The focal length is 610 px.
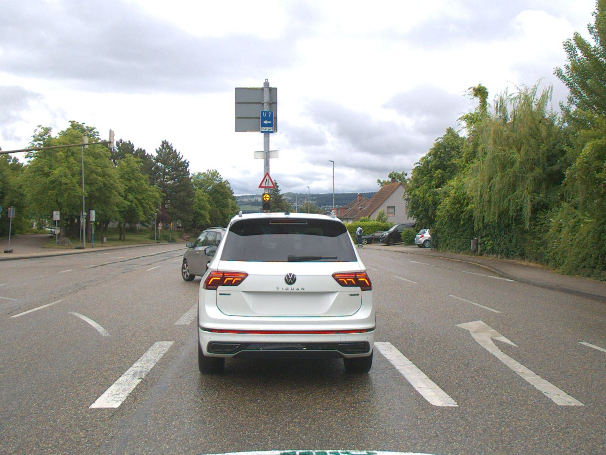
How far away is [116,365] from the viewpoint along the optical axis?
6748 mm

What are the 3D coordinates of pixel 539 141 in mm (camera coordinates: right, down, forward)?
(9687, -3337, 25090)

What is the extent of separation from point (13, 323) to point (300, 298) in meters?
6.59

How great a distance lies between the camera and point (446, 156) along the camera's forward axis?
40.9 m

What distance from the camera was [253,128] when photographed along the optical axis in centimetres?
2886

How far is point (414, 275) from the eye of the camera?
20544 mm

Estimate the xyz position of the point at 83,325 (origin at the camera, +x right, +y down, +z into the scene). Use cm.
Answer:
(-353, 150, 979)

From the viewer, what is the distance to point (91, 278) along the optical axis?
63.0 ft

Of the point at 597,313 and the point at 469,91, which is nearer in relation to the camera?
the point at 597,313

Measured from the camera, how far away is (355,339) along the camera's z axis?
5469mm

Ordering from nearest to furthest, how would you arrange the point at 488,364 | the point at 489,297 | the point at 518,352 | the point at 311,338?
the point at 311,338
the point at 488,364
the point at 518,352
the point at 489,297

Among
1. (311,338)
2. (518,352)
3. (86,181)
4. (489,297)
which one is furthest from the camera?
(86,181)

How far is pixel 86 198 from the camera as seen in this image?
192 ft

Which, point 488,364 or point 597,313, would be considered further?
point 597,313

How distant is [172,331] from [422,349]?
3645 mm

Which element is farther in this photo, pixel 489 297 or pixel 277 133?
pixel 277 133

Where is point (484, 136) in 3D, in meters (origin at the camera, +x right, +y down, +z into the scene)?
(8.57, -4.09, 28.83)

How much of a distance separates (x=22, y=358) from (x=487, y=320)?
7.12 m

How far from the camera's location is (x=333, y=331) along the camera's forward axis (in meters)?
5.44

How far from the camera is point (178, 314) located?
10.7 metres

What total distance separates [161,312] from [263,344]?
6010mm

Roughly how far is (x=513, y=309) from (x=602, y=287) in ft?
16.6

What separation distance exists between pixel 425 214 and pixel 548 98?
1817 centimetres
